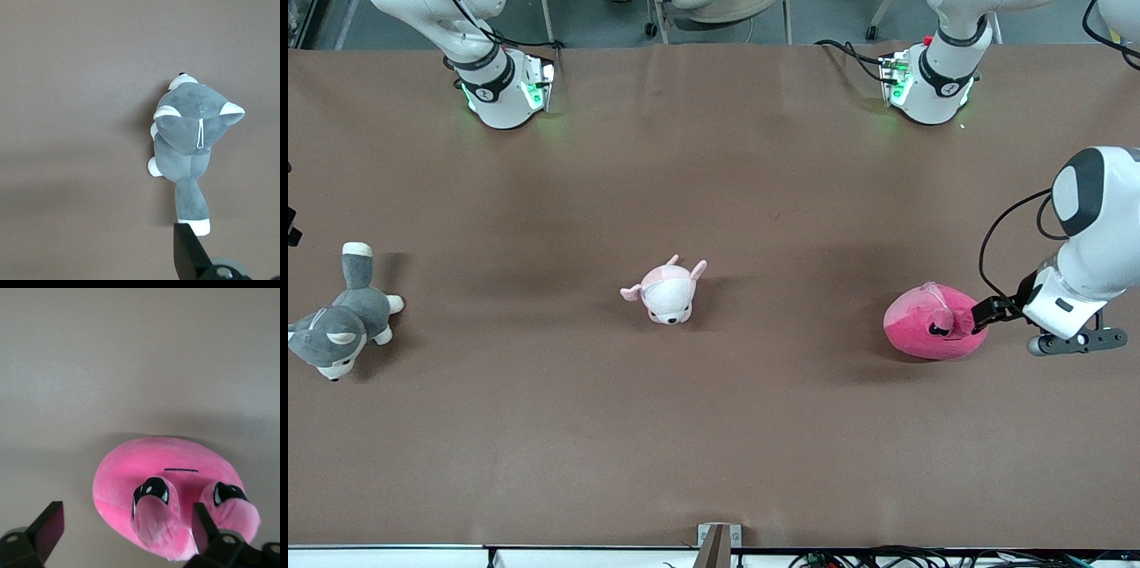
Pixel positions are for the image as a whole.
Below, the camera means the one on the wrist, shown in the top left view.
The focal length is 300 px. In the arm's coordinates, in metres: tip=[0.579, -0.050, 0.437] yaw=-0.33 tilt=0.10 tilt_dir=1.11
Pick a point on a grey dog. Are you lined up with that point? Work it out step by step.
Grey dog: pixel (191, 141)
Going straight down, the gripper lands at: (94, 145)
Offset right in the picture ≈ 0.152 m
Offset up in the picture ≈ 0.017 m
Picture right, in the arm's axes = (cos(yaw), sin(yaw)) = (cos(-0.33), sin(-0.33)) = (0.946, -0.324)
Picture up, in the arm's axes = (-sin(yaw), cos(yaw)) = (0.324, 0.946)
Move = offset right × picture right + offset up × picture up = 0.152 × (0.946, -0.324) + 0.017 × (0.324, 0.946) = (0.149, -0.033) m
Target = tip + move = (0.579, -0.050) + (0.149, -0.033) = (0.728, -0.083) m
Distance to move = √(0.149² + (-0.033)²) = 0.153 m
Lined up (within 0.02 m)? 0.153 ≥ 0.02, so no
